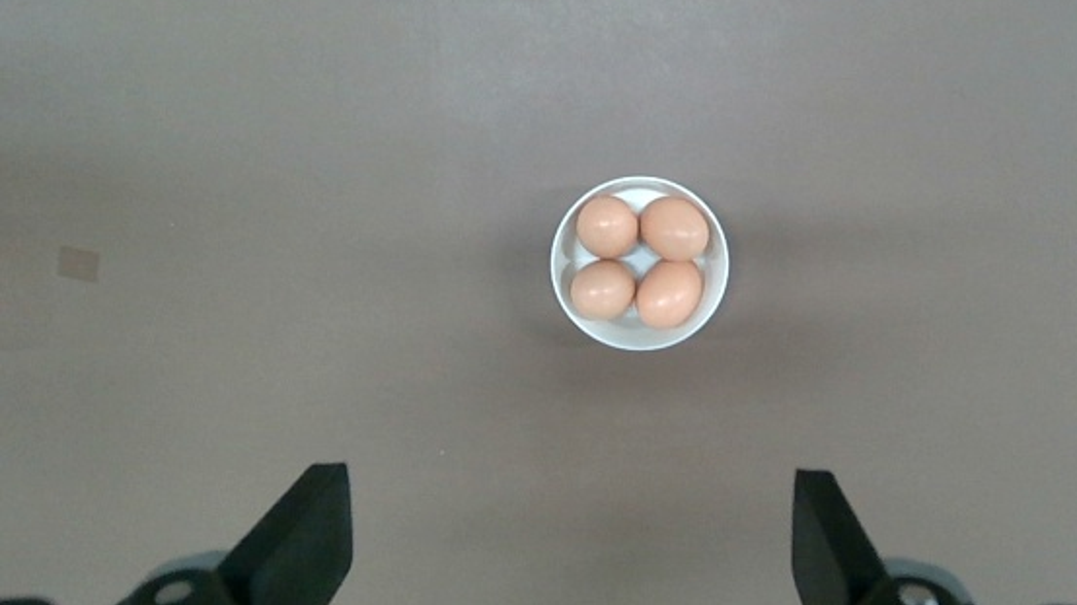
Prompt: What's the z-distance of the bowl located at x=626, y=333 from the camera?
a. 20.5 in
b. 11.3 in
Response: a

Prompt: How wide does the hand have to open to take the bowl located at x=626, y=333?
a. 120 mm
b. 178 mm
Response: a

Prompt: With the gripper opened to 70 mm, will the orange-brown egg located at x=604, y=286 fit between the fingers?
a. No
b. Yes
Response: b

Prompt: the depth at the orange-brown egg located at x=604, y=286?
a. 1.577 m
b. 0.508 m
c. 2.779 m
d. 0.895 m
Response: b

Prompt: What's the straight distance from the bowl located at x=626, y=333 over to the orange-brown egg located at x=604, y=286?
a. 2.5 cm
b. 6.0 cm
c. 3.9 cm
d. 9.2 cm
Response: c

